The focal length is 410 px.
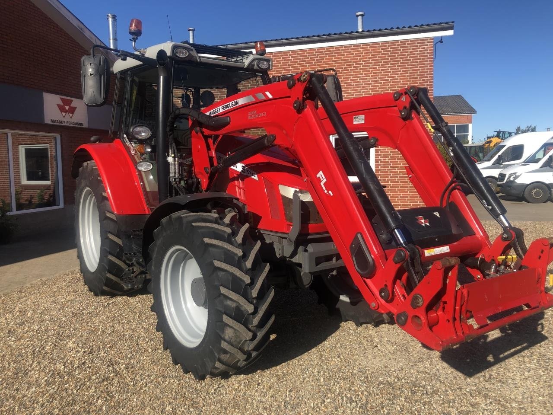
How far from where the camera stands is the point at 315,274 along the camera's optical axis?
9.48 feet

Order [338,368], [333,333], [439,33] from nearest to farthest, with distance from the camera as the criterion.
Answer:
[338,368], [333,333], [439,33]

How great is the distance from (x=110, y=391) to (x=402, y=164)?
9.13 m

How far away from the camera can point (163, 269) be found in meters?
3.13

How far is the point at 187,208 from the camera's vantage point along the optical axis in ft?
9.98

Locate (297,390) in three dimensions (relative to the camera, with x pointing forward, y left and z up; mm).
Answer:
(2670, -135, -1202)

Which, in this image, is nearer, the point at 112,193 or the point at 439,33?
the point at 112,193

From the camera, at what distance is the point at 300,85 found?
8.40ft

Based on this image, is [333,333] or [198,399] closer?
[198,399]

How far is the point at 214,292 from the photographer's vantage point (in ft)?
8.25

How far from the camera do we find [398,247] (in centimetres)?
222

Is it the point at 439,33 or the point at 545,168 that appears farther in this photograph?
the point at 545,168

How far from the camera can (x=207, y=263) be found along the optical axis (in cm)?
257

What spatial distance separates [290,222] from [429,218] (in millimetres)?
944

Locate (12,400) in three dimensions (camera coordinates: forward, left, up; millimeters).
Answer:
(2682, 1741, -1273)

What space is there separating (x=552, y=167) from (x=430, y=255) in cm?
1407

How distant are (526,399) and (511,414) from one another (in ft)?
0.75

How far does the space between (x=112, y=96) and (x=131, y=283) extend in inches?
293

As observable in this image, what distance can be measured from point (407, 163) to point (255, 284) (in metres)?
1.55

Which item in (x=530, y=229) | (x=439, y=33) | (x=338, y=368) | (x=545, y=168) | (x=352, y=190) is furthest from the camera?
(x=545, y=168)

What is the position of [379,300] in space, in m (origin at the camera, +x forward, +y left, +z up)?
(2.27, -0.58, -0.52)

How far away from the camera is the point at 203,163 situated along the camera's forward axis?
3465 mm

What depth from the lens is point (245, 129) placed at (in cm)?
320
